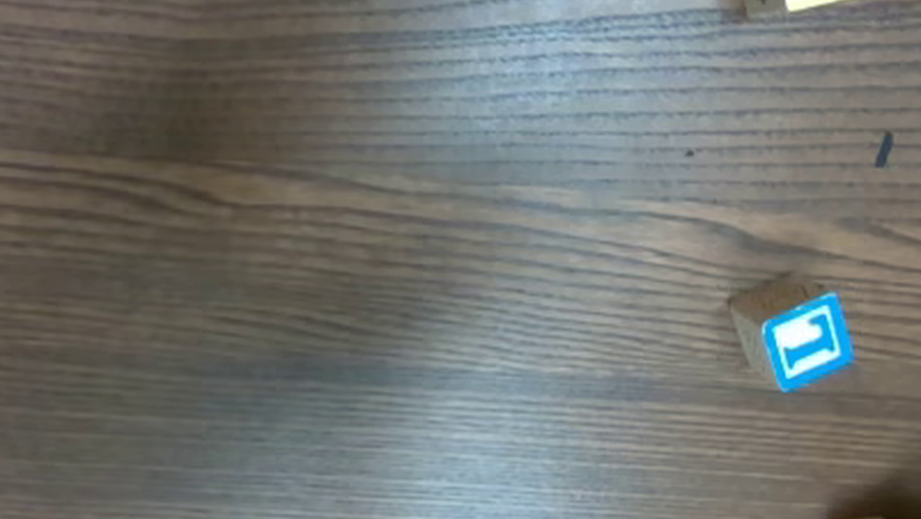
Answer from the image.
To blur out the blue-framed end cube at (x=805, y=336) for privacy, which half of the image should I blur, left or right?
right
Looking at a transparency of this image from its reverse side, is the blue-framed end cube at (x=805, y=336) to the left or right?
left
